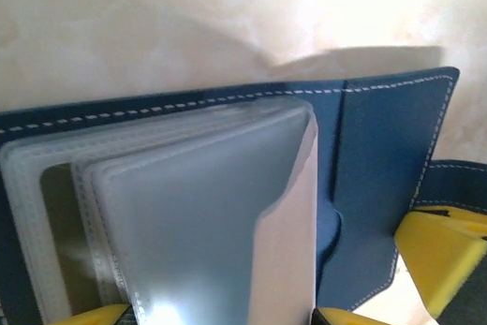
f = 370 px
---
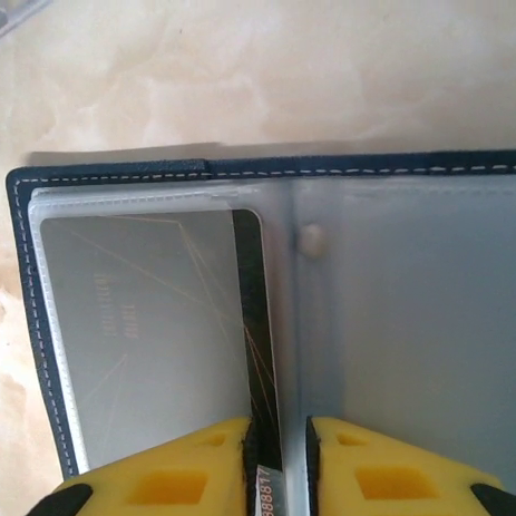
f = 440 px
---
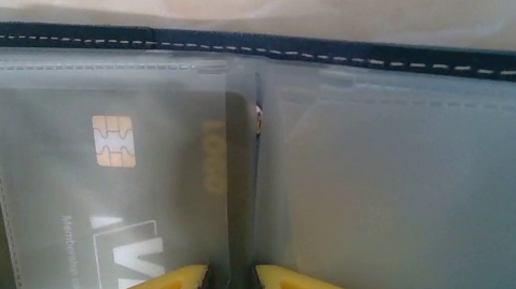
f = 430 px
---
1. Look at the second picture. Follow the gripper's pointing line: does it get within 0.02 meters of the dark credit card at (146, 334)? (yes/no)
No
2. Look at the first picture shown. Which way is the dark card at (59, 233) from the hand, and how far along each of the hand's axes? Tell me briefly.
It's 0.035 meters to the left, 0.029 meters up and 0.003 meters back.
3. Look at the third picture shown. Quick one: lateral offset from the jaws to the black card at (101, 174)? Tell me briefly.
It comes to 0.027 meters to the left.
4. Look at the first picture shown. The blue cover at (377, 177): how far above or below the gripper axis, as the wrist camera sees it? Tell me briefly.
Nudge it 0.016 meters up.
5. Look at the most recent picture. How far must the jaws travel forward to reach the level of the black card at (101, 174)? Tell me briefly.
Roughly 0.006 meters ahead of the tips.
